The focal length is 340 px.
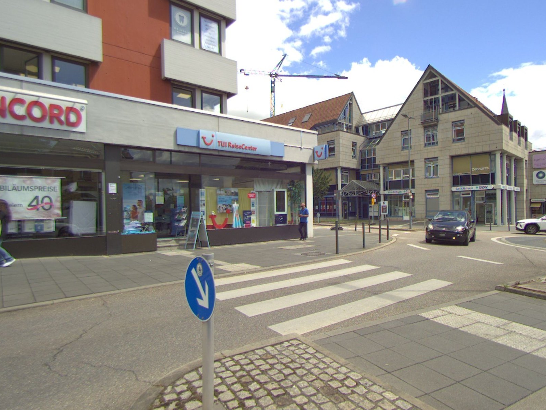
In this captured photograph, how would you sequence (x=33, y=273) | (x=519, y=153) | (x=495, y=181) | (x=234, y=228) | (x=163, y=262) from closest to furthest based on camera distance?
(x=33, y=273) → (x=163, y=262) → (x=234, y=228) → (x=495, y=181) → (x=519, y=153)

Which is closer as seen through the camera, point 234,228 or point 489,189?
point 234,228

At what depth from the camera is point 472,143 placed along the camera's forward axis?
107ft

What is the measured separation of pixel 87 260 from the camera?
9.78m

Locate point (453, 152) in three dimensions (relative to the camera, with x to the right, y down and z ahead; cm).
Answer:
(1875, -521, 3379)

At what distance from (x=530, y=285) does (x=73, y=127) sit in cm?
1209

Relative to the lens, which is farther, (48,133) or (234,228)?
(234,228)

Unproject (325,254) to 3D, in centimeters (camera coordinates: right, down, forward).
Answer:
(165, 147, 1038)

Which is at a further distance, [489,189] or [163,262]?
[489,189]

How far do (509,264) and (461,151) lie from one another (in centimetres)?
2864

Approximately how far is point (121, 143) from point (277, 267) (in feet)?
21.9

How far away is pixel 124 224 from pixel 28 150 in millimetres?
3565

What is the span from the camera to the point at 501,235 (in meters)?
18.7

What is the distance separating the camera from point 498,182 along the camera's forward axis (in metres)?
33.0

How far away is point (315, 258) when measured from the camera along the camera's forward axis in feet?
31.0

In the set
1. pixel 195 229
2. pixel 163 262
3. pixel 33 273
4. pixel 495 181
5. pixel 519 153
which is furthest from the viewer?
pixel 519 153

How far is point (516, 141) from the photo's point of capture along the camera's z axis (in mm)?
36315

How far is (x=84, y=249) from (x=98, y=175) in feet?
8.63

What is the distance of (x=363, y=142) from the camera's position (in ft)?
151

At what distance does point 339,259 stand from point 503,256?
210 inches

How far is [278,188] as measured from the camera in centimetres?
1573

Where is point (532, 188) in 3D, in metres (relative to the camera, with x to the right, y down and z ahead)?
(31.36, -1.88, 38.73)

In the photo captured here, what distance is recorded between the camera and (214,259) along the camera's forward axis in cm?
962
